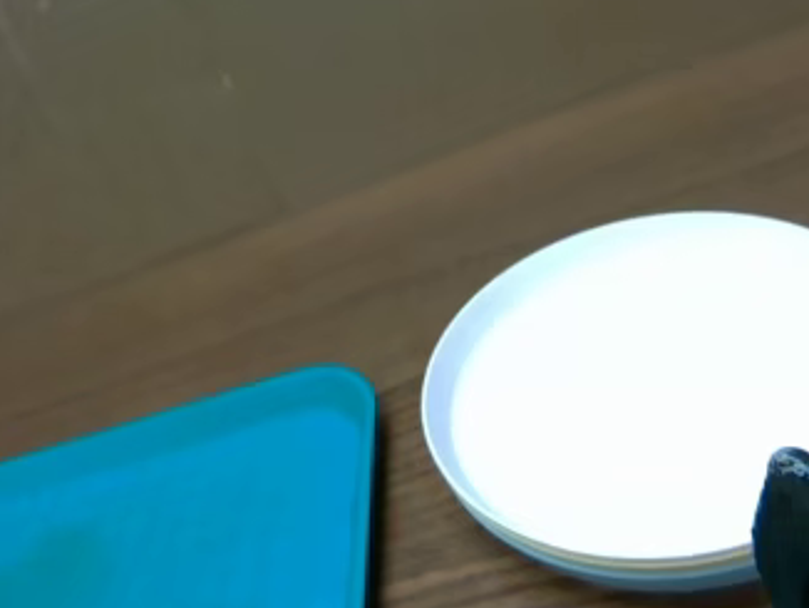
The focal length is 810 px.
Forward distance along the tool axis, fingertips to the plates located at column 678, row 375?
20.1 cm from the fingertips.

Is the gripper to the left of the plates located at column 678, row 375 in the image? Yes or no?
Yes

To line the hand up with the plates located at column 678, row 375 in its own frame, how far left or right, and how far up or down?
You'd move 12.8 cm right and 13.5 cm down.

